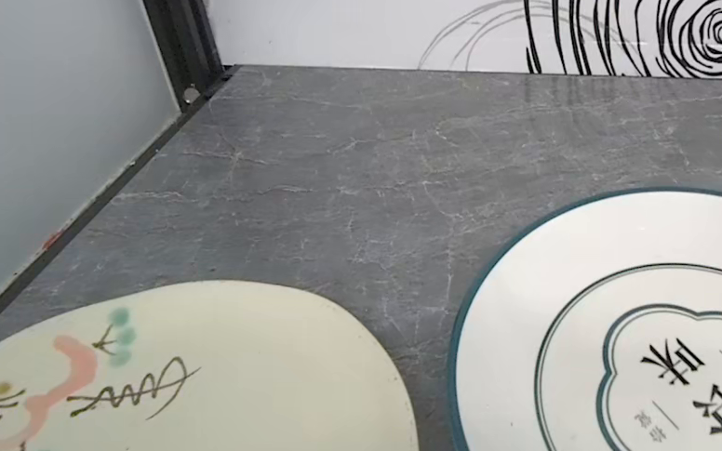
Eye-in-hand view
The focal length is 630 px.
Of the two, the spot at pixel x=297, y=404 and the spot at pixel x=566, y=106, the farther is the spot at pixel x=566, y=106.
The distance between the camera and the spot at pixel x=73, y=201 comes out to 483 millimetres.
Compared with the spot at pixel x=716, y=175, the spot at pixel x=87, y=63 is farther from the lens by 162 millimetres.
The real-world distance between the spot at pixel x=87, y=63 and the spot at pixel x=566, y=106 is approximately 326 millimetres.
The spot at pixel x=701, y=7 lies at roughly 433 millimetres from the camera.
Looking through the camera, the spot at pixel x=203, y=354 is about 293 millimetres away.
